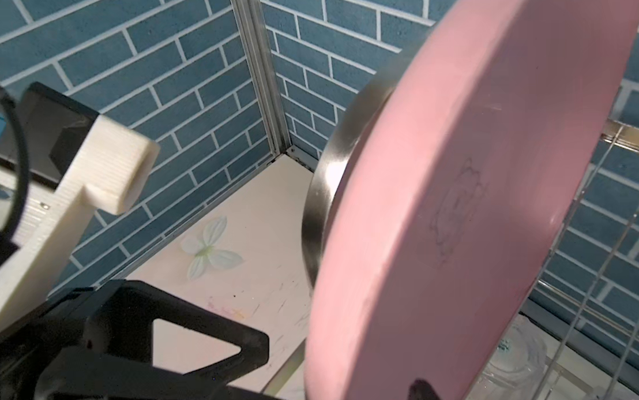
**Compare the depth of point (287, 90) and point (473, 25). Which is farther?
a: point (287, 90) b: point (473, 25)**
a: point (287, 90)

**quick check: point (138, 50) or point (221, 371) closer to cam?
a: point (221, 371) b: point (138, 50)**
a: point (221, 371)

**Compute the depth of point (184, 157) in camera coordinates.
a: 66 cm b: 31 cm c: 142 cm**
a: 66 cm

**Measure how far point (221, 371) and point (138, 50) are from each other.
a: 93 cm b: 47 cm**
b: 47 cm

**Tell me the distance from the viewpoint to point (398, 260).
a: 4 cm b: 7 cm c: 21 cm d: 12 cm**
b: 7 cm

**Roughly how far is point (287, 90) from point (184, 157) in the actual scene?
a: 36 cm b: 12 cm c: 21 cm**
c: 21 cm

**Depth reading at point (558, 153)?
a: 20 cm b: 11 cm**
a: 20 cm

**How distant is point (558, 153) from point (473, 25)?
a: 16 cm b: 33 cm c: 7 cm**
a: 16 cm

